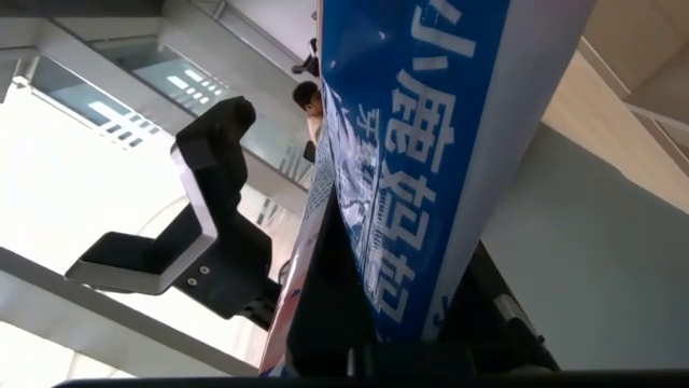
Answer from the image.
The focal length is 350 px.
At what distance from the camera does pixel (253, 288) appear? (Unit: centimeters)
31.8 centimeters.
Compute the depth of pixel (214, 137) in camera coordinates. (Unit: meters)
0.233 meters.
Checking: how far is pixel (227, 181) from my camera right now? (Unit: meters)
0.272 meters.
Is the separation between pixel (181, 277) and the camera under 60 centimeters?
Yes.
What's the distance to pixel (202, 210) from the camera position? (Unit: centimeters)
26.8 centimeters.
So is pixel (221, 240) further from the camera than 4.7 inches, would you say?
Yes.
